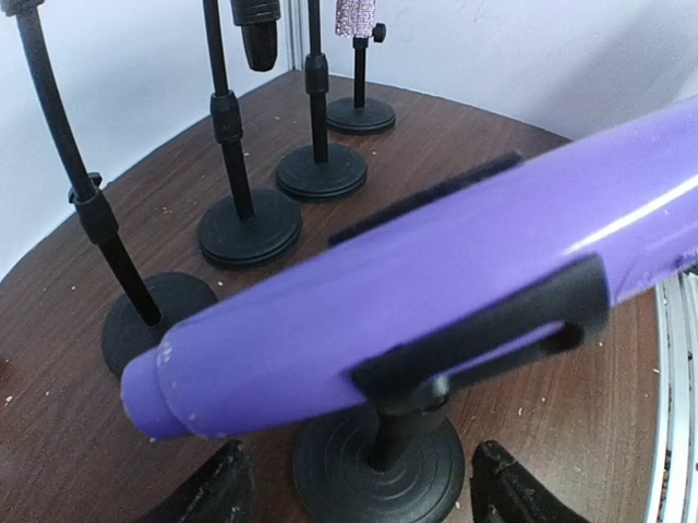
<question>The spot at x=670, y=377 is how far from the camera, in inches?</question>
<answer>10.0 inches.</answer>
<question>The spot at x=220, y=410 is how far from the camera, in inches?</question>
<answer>2.6 inches.</answer>
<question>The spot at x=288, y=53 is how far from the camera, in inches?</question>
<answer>27.8 inches.</answer>
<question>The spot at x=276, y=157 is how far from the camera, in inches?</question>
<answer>18.2 inches.</answer>
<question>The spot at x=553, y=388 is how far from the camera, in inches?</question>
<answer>10.1 inches.</answer>
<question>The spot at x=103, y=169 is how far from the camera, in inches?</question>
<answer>17.6 inches.</answer>
